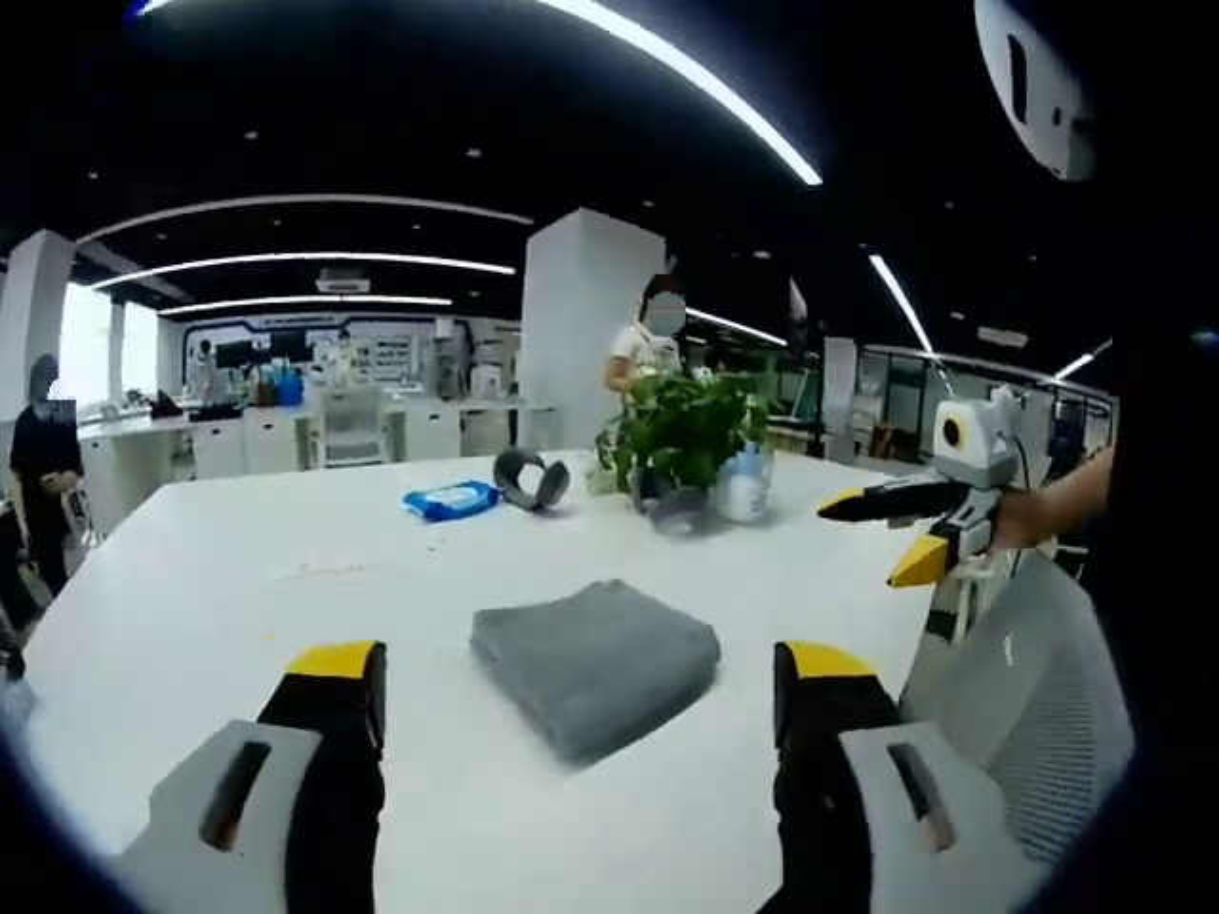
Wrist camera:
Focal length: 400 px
Input: Is the potted plant's width under 600 millimeters? Reply YES or NO.
Output: YES.
Input: From the camera's point of view, is the grey towel or the potted plant farther away? Answer in a sentence.
Output: The potted plant is further.
